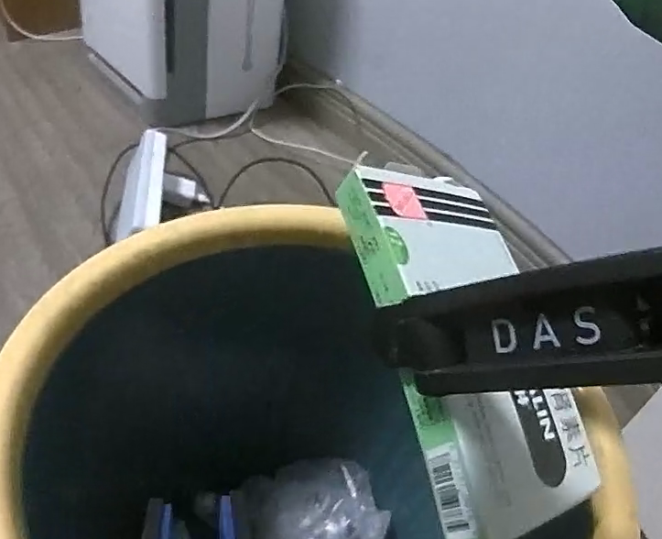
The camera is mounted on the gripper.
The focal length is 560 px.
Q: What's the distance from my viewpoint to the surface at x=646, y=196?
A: The distance from the camera to the surface at x=646, y=196 is 55.6 centimeters.
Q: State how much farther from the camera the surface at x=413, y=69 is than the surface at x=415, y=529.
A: Relative to the surface at x=415, y=529, the surface at x=413, y=69 is further back by 43.9 centimeters.
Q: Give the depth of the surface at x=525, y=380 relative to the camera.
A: The z-distance from the camera to the surface at x=525, y=380 is 9.7 centimeters.
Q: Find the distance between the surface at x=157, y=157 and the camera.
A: The camera is separated from the surface at x=157, y=157 by 66.9 centimeters.
